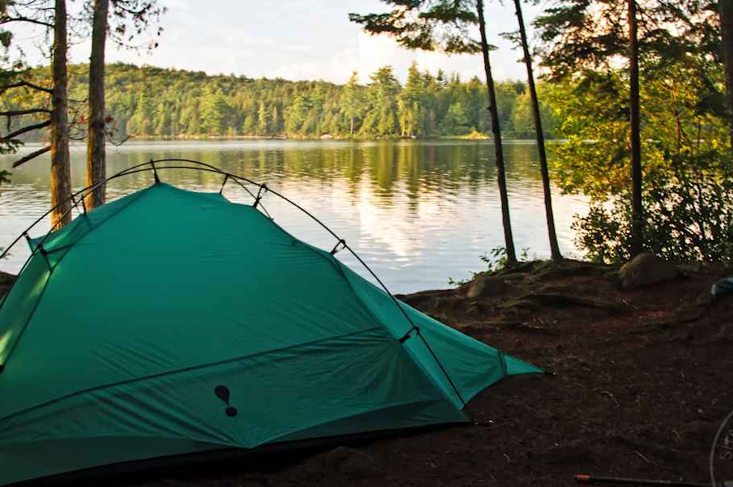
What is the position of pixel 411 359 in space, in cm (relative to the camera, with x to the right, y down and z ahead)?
(31, 80, 477)

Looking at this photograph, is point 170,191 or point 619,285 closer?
point 170,191

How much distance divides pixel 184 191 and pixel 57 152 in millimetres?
7656

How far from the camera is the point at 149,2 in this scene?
38.1 feet

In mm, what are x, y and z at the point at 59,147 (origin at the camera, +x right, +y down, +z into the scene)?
(-5206, -1637, 11429)

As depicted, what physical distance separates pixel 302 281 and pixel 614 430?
7.71ft

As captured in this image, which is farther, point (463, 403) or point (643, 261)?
point (643, 261)

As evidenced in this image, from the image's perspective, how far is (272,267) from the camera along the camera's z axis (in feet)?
16.0

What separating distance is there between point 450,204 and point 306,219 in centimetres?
637

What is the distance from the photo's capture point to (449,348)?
549 centimetres

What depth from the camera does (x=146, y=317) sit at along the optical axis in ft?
14.6

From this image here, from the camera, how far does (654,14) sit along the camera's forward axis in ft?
39.7

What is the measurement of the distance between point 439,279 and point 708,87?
23.3 ft

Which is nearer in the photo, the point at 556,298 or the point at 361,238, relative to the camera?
the point at 556,298

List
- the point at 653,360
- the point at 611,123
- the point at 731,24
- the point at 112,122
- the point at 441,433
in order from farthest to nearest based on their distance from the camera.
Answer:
the point at 611,123 → the point at 112,122 → the point at 731,24 → the point at 653,360 → the point at 441,433

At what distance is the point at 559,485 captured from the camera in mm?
3838

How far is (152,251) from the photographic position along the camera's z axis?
473cm

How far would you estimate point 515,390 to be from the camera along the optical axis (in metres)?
5.45

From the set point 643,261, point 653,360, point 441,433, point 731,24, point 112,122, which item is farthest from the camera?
point 112,122

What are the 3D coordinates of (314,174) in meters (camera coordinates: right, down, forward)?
(-3.10, -4.13, 40.52)

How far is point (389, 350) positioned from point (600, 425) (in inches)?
60.2

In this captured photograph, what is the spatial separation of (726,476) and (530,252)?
579 inches

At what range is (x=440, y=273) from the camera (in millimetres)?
16501
